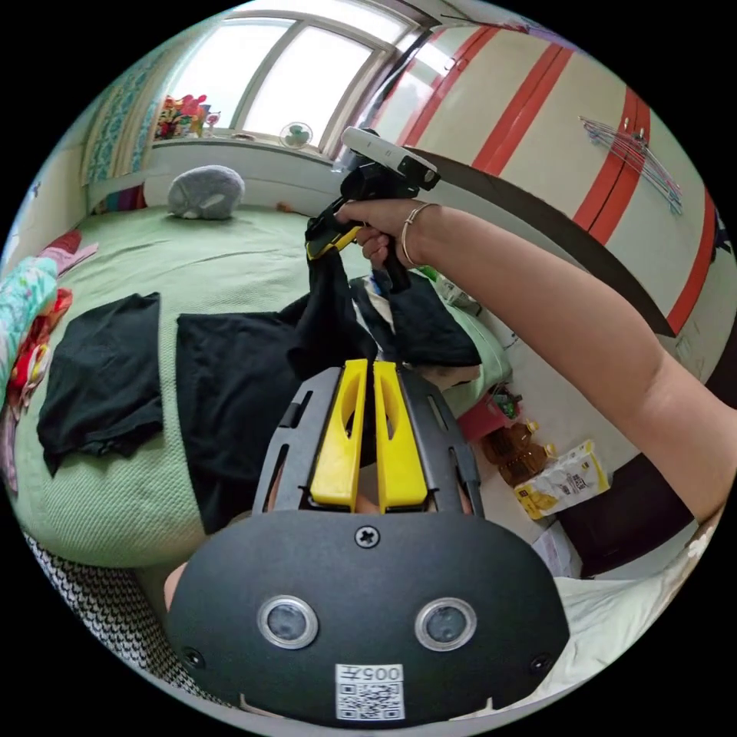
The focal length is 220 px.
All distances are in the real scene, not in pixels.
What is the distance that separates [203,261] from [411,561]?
79.6 cm

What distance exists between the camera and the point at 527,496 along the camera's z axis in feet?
3.254

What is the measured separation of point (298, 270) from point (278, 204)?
109.7 cm

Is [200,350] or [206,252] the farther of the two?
[206,252]

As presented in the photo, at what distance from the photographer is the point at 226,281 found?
1.553ft

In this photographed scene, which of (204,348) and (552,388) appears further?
(552,388)

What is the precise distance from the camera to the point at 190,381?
0.275 metres

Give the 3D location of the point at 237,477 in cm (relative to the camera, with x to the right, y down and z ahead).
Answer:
(-18.8, 14.5, 24.6)

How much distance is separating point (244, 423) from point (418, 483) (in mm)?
308

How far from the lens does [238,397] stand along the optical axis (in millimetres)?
306

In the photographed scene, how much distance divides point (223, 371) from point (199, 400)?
65 millimetres

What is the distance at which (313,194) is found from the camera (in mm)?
1253

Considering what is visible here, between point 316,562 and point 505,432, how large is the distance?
4.434 ft

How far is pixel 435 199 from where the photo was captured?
1123 mm

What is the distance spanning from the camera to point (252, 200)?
3.438 ft

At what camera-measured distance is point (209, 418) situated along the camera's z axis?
26.5 cm

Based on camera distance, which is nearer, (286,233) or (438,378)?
(438,378)

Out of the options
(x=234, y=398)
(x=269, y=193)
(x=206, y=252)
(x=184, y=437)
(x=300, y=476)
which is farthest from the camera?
(x=269, y=193)

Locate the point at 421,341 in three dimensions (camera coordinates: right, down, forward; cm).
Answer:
(9.8, -6.6, 42.3)

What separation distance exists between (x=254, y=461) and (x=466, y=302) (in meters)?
1.133

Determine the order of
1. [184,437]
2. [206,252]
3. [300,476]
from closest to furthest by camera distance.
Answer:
[300,476] < [184,437] < [206,252]

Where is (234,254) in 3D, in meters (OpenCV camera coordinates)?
(-0.469, -0.407, 0.581)

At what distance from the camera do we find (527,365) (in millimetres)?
1011
